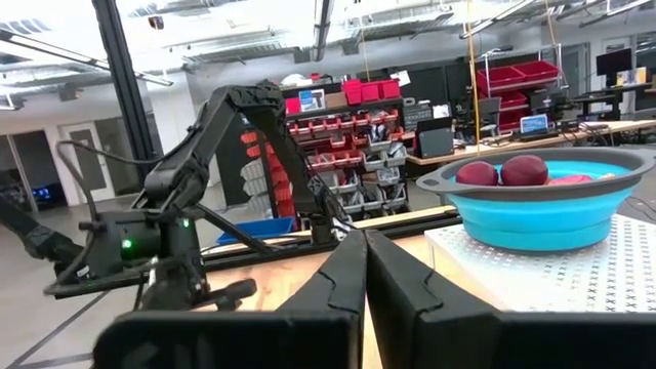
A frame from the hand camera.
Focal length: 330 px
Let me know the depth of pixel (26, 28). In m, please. 3.80 m, roughly.
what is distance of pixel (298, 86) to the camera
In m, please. Roughly 4.34 m.
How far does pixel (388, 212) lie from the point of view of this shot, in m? 2.54 m or so.
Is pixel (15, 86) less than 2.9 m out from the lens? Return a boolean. false
